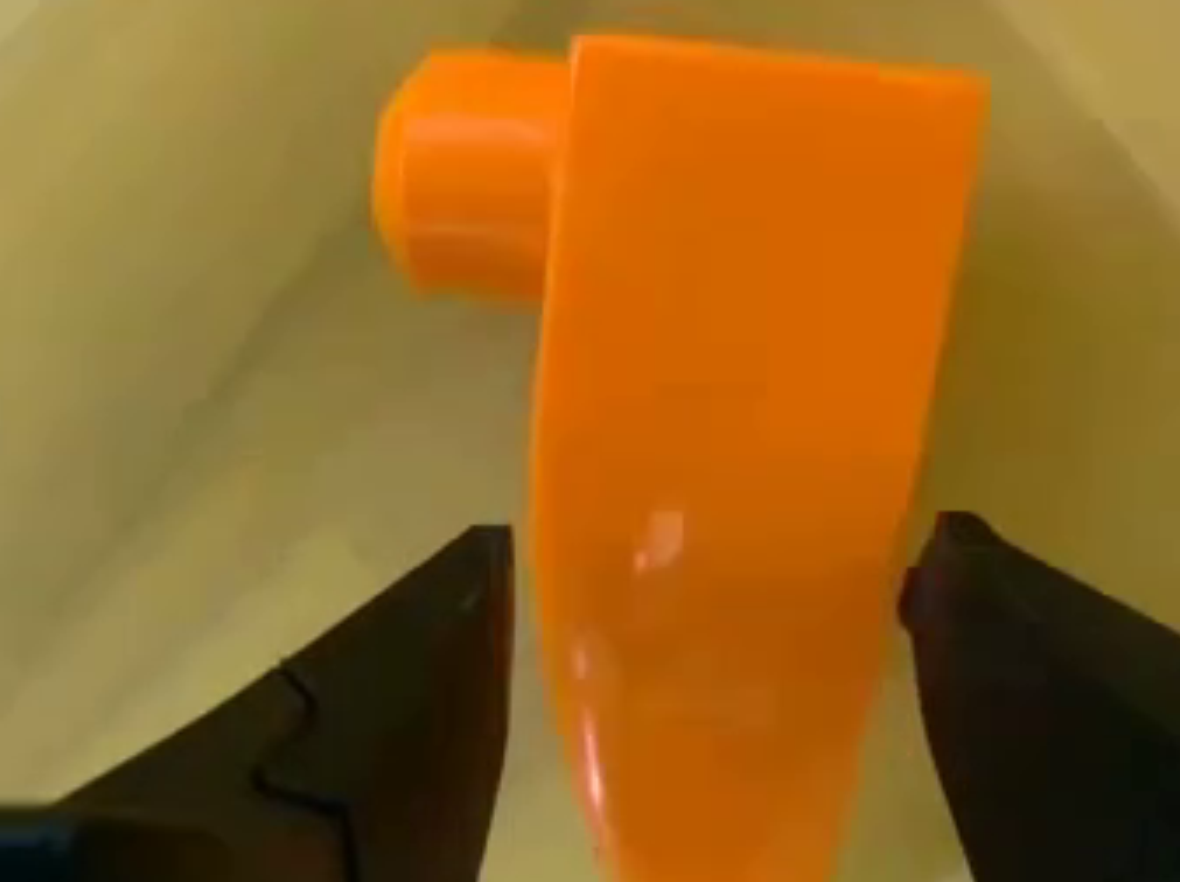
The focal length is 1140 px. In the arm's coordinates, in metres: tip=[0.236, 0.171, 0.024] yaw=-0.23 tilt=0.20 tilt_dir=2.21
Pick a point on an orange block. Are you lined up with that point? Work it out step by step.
Orange block: pixel (733, 467)
Spot straight below the gripper: (713, 565)
Offset right in the image ≈ 0.001 m
Offset up in the image ≈ 0.012 m
Image right, in the arm's axes = (cos(yaw), sin(yaw)) = (cos(-0.23), sin(-0.23)) = (0.974, -0.228)
Image up, in the arm's axes = (-sin(yaw), cos(yaw)) = (0.228, 0.974)
Move = offset right * image right + offset up * image up = 0.001 * (0.974, -0.228) + 0.012 * (0.228, 0.974) = (0.004, 0.011) m
New position = tip + move = (0.236, 0.171) + (0.004, 0.011) = (0.240, 0.182) m
Distance to move = sqrt(0.004^2 + 0.011^2) = 0.012 m
Lined up (within 0.02 m)? 0.012 < 0.02, so yes
